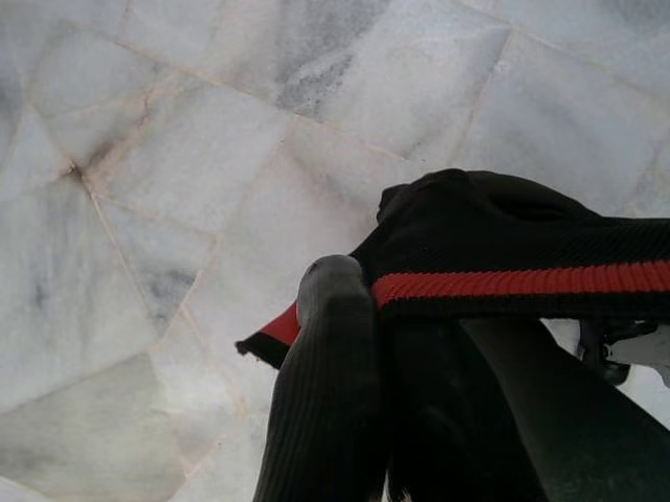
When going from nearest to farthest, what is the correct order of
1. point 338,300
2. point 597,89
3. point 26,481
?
point 338,300
point 597,89
point 26,481

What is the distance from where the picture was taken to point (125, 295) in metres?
0.69

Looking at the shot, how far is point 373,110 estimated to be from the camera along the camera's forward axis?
2.118ft

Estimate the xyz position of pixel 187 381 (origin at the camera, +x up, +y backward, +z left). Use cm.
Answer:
(-21.4, -68.9, 24.7)

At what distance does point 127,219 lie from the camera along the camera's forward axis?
68.7 centimetres

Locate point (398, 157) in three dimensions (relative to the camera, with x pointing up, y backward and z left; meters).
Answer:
(0.142, -0.645, -0.091)

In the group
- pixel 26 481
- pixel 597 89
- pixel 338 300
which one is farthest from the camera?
pixel 26 481

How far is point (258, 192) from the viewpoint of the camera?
0.67 metres

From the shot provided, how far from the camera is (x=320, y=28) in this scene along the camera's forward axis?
647 millimetres

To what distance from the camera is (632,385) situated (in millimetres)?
635

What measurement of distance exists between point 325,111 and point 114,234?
15.64 inches

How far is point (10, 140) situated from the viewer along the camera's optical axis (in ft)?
2.28

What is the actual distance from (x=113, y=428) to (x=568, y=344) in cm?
74.5

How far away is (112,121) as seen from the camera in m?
0.68

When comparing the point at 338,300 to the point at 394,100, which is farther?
the point at 394,100

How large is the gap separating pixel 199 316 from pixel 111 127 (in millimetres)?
339

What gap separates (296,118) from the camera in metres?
0.66

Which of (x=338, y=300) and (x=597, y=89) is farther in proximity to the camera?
(x=597, y=89)

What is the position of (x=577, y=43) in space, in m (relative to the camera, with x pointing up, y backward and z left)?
(0.307, -0.621, -0.353)

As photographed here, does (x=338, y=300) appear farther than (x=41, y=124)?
No

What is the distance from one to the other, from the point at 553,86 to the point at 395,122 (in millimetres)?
240

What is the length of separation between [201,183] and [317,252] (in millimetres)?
217

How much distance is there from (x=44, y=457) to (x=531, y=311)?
2.987 feet
